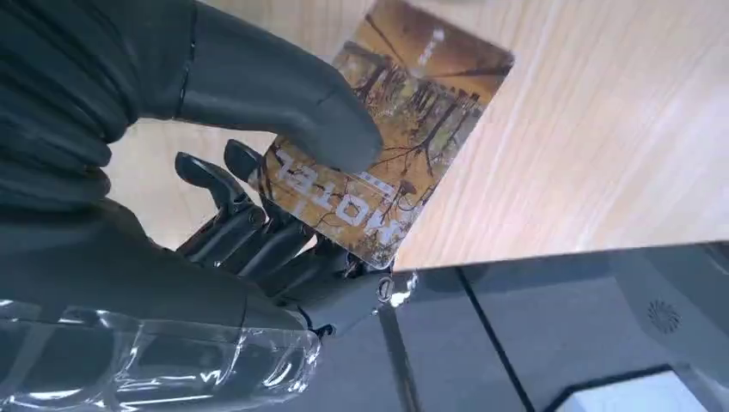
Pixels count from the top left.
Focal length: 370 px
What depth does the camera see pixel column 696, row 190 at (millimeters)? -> I'd say 268 mm.
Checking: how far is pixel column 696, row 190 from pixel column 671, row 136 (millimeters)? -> Roughly 72 mm.
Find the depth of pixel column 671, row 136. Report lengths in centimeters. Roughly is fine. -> Roughly 23 cm from the viewpoint.
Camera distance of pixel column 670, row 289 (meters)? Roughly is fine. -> About 1.04 m from the camera.
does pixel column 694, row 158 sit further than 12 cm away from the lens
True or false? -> true
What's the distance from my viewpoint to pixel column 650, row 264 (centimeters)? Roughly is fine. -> Around 110 cm.
